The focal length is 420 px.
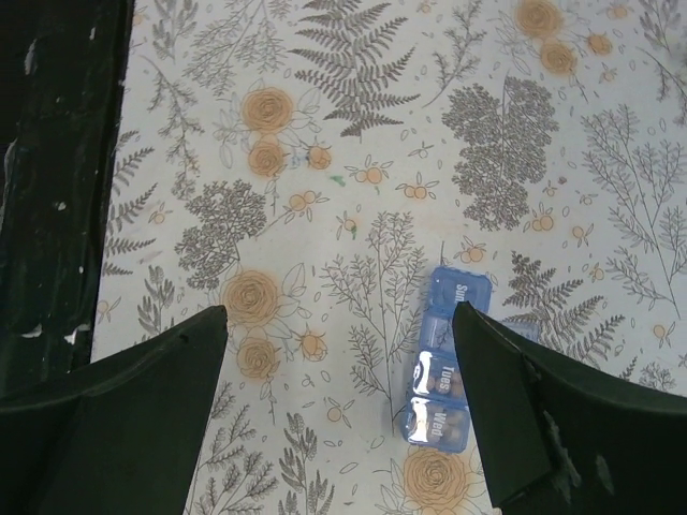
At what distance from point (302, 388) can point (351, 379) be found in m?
0.03

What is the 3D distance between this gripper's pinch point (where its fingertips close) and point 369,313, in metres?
0.15

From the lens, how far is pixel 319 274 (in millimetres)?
300

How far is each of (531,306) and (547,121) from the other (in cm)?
14.7

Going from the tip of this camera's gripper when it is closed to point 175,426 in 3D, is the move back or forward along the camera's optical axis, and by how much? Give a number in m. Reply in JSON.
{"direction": "back", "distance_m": 0.044}

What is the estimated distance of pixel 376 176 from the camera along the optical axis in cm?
31.6

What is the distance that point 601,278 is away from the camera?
30.2cm

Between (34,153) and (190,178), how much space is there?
123mm

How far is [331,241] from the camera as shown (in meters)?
0.30

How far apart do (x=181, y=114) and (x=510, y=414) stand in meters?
0.32

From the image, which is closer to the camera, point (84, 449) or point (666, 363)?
point (84, 449)

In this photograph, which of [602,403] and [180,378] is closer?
[602,403]

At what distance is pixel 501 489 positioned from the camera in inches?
4.19

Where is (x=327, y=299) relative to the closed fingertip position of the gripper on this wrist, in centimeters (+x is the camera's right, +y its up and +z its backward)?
(-1.0, -0.7, -14.7)

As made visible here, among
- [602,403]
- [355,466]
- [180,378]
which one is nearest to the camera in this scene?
[602,403]

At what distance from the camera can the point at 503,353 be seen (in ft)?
0.34

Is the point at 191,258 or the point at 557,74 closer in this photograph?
the point at 191,258

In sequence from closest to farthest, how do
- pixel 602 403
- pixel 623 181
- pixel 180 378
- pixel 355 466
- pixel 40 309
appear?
pixel 602 403, pixel 180 378, pixel 355 466, pixel 40 309, pixel 623 181

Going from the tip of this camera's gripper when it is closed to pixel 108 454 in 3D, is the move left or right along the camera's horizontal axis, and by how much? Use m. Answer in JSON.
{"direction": "left", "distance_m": 0.042}

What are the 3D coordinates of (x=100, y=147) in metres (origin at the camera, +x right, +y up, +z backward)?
(-0.188, 0.088, -0.322)

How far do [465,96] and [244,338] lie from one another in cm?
25.0

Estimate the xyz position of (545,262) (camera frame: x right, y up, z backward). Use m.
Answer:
(0.146, 0.000, -0.304)

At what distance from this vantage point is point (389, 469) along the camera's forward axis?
0.27 meters

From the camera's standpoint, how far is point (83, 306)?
29.6cm

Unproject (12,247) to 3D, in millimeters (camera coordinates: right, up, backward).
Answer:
(-241, 11, -303)

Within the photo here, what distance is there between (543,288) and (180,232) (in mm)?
264

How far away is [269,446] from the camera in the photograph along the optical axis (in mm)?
276
